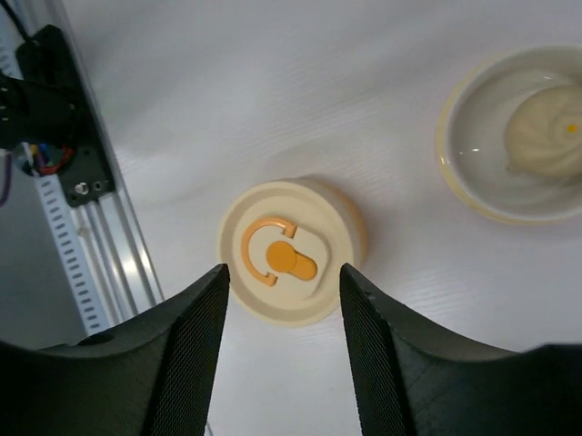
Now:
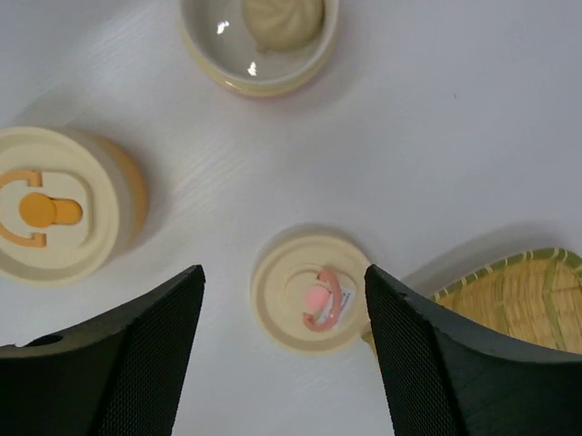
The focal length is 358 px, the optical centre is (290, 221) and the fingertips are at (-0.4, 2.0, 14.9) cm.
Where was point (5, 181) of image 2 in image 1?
[266, 223]
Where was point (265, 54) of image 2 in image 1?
[513, 174]
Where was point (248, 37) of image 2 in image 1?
[501, 155]
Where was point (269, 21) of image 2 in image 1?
[540, 151]
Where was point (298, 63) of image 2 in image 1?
[547, 192]
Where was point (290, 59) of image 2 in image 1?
[539, 182]
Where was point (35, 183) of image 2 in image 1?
[288, 234]
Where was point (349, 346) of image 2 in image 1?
out of view
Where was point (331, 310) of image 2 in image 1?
out of view
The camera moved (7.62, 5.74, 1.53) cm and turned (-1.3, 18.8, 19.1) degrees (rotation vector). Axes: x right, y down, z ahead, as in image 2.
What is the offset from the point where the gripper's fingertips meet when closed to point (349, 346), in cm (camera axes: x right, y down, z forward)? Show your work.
In image 1: out of view, so can't triangulate
Depth ≈ 34.7 cm
Right of the camera ≈ 5.7 cm
Down from the camera ≈ 12.3 cm
From the fingertips = (right, down, depth) − fingertips = (5.7, 12.3, 34.7) − (-0.4, 2.0, 14.9) = (6.1, 10.3, 19.8) cm
Would closing now pinch that exact spot? no
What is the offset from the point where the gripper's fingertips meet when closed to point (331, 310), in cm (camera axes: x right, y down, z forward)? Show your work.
In image 1: out of view, so can't triangulate
Depth ≈ 31.5 cm
Right of the camera = (x − centre x) × depth ÷ focal length = (331 − 290) × 31.5 ÷ 358 = 3.6 cm
Down from the camera = (y − centre y) × depth ÷ focal length = (310 − 221) × 31.5 ÷ 358 = 7.8 cm
From the fingertips = (right, down, depth) − fingertips = (3.6, 7.8, 31.5) − (-0.4, 2.0, 14.9) = (4.0, 5.8, 16.6) cm
Would closing now pinch that exact spot? no
